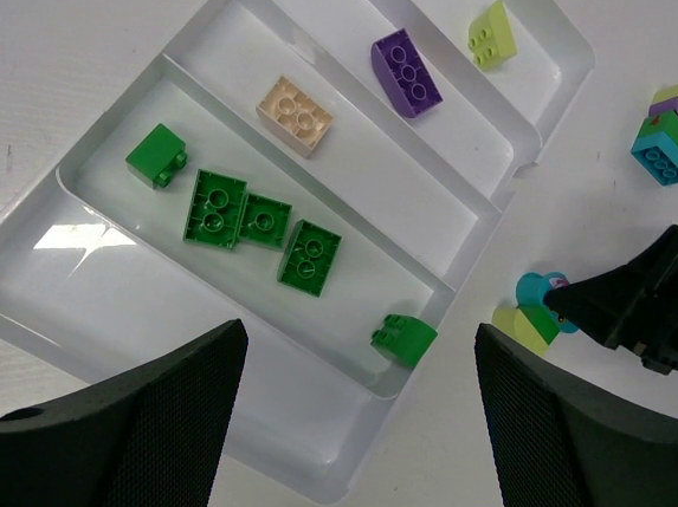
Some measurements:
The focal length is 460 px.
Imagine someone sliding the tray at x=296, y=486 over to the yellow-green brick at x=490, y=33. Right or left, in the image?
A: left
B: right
B
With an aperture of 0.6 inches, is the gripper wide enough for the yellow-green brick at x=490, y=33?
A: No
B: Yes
A
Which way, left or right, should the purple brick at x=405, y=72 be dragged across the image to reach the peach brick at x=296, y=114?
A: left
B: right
A
